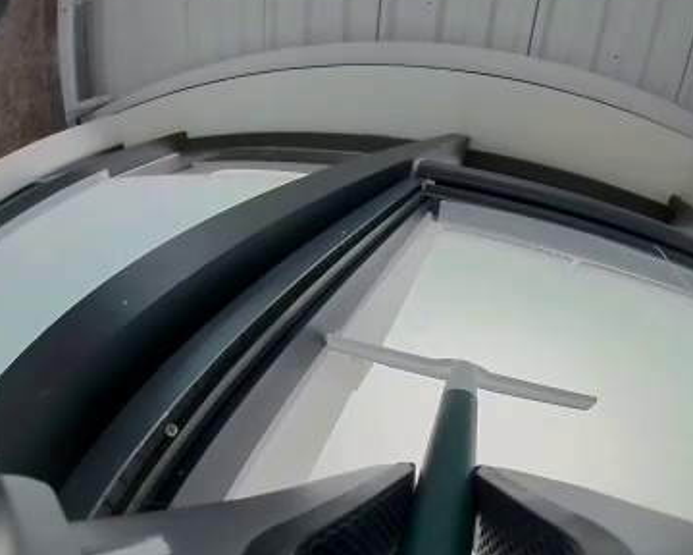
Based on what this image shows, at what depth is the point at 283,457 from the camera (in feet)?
0.61

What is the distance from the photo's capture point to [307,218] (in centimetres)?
28.5

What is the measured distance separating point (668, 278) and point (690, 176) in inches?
32.13

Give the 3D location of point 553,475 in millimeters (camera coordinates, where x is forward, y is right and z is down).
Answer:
(139, 139, 140)

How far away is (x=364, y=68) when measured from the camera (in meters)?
1.12

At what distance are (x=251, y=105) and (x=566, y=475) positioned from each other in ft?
5.89

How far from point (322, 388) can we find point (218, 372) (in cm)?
9.4

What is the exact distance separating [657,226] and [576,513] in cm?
53.2

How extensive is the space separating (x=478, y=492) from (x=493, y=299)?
0.943ft

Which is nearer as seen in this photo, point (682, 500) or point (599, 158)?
point (682, 500)

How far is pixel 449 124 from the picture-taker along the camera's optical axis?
1049 millimetres

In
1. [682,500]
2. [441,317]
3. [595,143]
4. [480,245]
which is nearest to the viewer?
[682,500]

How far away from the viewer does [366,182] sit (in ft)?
1.24

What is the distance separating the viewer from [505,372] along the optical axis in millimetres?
226

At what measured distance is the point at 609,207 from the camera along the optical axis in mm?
344

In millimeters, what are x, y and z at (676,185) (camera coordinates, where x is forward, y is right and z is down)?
(631, 1163, -429)

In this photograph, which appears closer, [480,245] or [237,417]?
[237,417]

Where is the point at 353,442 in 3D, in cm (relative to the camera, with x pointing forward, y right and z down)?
(19.2, -0.1, 11.7)

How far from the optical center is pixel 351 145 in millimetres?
1243

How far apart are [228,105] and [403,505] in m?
1.89

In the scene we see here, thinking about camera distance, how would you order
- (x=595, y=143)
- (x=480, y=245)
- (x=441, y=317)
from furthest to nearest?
(x=595, y=143) → (x=480, y=245) → (x=441, y=317)

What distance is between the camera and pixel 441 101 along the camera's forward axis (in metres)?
1.03

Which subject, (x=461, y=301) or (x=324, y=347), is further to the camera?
(x=461, y=301)
